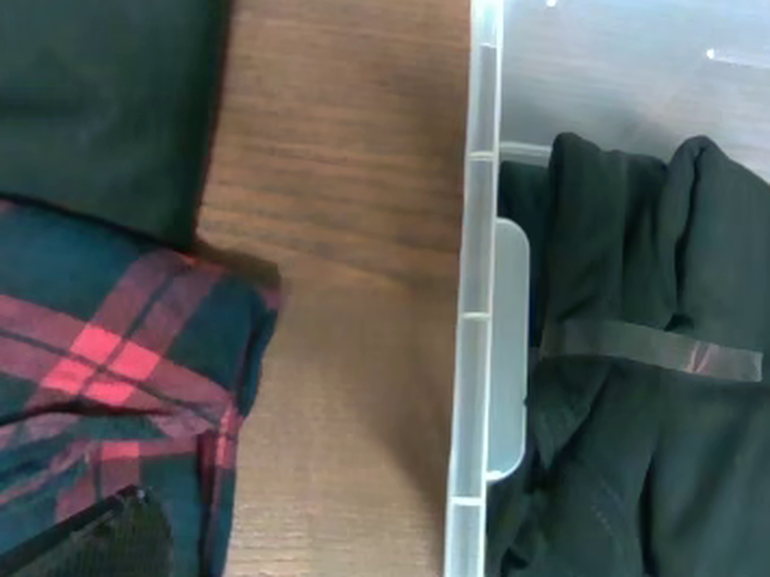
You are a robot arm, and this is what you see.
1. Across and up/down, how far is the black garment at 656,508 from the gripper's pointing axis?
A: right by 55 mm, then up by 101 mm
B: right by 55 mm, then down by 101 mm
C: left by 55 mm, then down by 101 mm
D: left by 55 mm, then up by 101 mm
B
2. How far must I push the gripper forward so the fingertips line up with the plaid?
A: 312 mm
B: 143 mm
B
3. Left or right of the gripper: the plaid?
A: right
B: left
B
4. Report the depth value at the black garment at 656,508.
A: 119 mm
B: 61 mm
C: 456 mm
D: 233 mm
D
